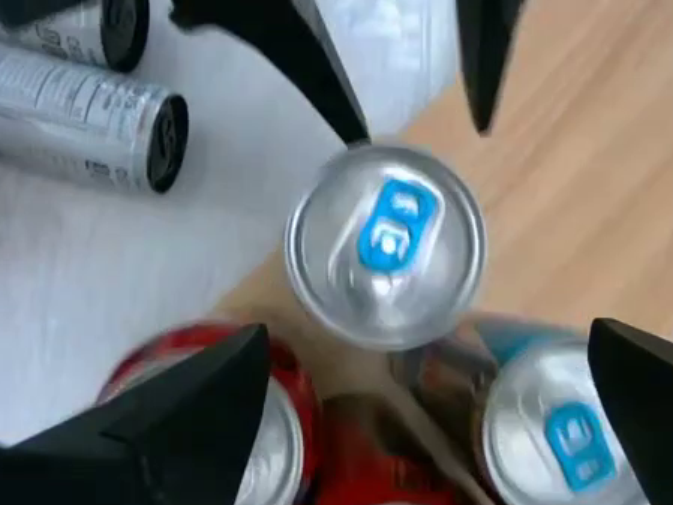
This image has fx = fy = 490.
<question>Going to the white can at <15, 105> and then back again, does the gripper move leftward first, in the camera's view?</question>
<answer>yes</answer>
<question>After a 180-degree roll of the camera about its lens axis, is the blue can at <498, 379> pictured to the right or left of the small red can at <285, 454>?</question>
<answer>left</answer>
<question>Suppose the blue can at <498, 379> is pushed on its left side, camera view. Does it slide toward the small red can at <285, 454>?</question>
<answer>no</answer>
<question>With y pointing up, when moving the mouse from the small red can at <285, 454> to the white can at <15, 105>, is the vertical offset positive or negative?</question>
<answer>positive</answer>
